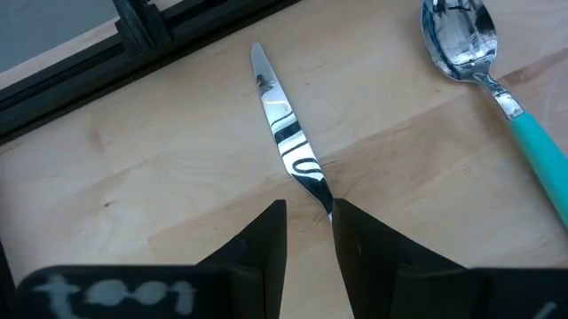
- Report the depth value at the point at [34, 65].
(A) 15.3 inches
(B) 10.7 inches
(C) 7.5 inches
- C
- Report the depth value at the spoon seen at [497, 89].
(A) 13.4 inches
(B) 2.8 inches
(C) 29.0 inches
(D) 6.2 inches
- D
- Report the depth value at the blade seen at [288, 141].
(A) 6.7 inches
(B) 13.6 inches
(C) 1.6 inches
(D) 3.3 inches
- A
